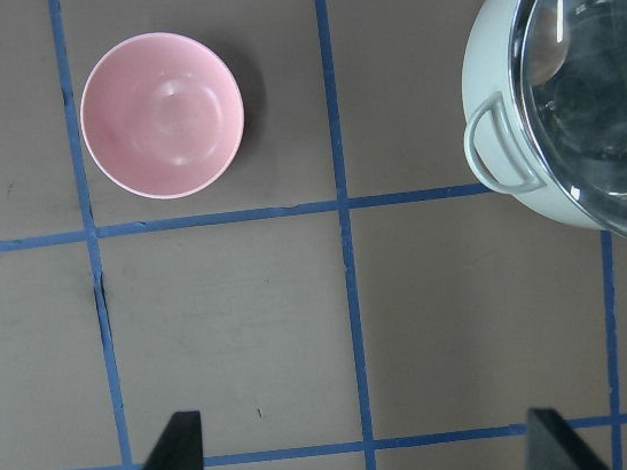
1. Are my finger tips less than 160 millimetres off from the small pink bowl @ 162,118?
nope
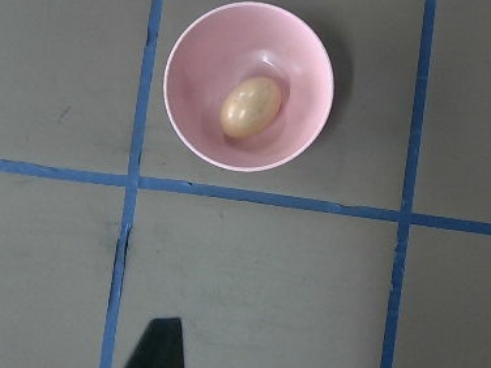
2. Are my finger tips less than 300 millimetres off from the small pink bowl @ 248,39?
nope
